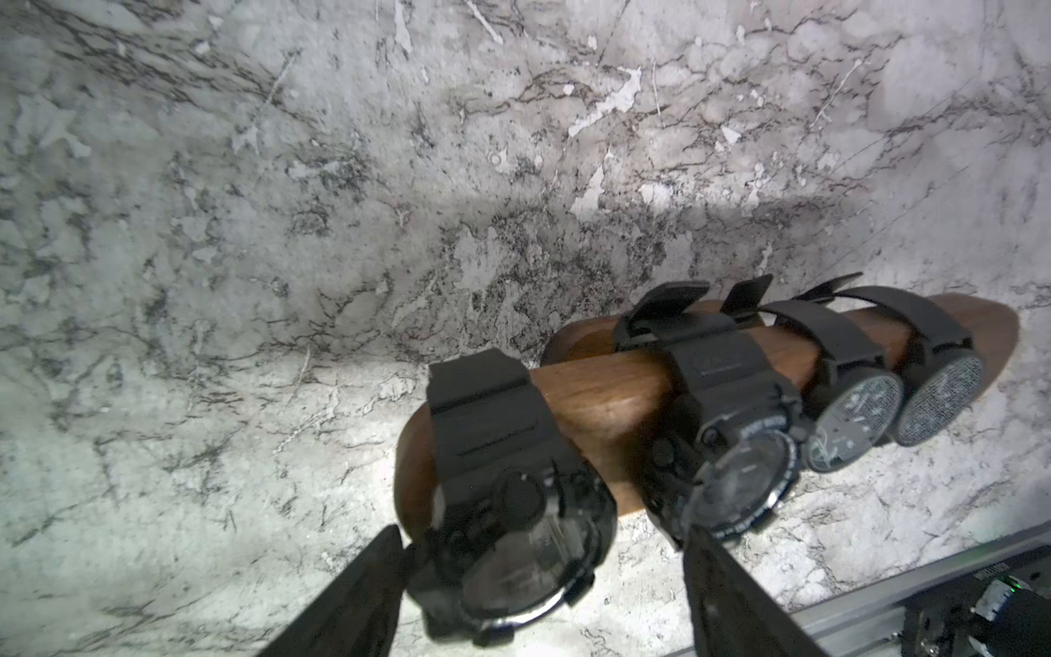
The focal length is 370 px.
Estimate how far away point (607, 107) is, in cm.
17.5
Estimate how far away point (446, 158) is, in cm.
15.9
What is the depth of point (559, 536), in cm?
8.4
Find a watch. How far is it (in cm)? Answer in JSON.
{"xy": [512, 529], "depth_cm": 7.7}
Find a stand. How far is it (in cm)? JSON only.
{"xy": [602, 392], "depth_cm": 10.6}
